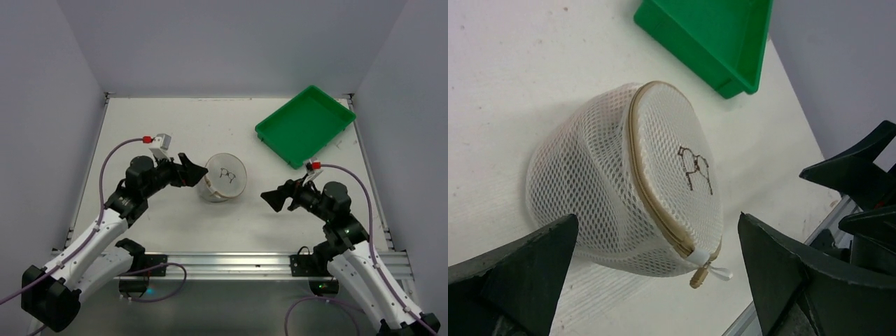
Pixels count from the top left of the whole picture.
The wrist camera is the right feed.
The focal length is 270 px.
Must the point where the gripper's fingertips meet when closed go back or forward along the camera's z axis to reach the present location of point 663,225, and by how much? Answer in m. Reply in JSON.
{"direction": "forward", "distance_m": 0.039}

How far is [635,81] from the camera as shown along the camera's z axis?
399mm

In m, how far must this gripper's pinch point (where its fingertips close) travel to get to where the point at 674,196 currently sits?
0.052

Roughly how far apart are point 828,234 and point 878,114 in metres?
0.308

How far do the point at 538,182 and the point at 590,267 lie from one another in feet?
0.361

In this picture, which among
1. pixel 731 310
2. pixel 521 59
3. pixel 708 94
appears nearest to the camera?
pixel 521 59

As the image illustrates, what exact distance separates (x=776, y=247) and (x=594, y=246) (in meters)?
0.165

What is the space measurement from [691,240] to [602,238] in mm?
71

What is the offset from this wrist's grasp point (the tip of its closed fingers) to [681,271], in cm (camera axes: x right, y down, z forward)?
(1.2, 5.6, 6.8)

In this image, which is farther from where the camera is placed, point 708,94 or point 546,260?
point 708,94

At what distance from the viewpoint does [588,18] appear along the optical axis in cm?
38.1

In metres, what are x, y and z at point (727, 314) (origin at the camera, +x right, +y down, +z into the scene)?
(0.073, 0.204, 0.385)

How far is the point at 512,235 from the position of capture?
260mm

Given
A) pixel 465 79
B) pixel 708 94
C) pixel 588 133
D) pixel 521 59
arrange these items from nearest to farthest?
pixel 588 133, pixel 465 79, pixel 521 59, pixel 708 94

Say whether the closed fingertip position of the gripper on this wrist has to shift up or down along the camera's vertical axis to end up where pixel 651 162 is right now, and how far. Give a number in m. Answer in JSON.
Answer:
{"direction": "up", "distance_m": 0.030}

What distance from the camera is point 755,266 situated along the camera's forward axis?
0.118 meters

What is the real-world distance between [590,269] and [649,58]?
316 millimetres

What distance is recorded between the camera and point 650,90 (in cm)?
21.9

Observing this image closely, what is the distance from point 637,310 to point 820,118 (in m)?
0.663

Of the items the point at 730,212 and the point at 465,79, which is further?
the point at 730,212

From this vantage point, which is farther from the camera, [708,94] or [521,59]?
[708,94]

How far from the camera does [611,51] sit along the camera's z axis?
38.9 centimetres

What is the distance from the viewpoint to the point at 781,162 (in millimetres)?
571

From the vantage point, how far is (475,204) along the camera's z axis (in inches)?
9.83

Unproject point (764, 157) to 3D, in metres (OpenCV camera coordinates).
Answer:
(0.174, -0.026, 0.541)

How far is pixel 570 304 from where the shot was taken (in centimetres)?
27.3

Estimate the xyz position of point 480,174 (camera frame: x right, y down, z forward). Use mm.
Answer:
(-187, 4, 258)
